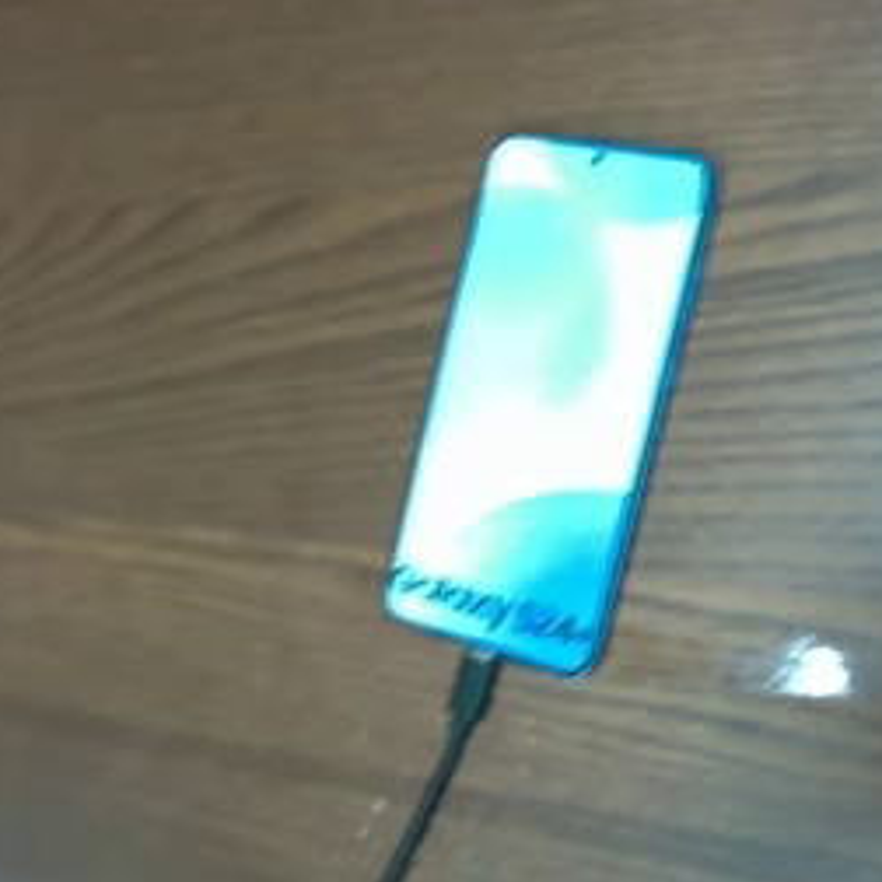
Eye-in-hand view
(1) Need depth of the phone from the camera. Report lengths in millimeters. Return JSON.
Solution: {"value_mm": 341}
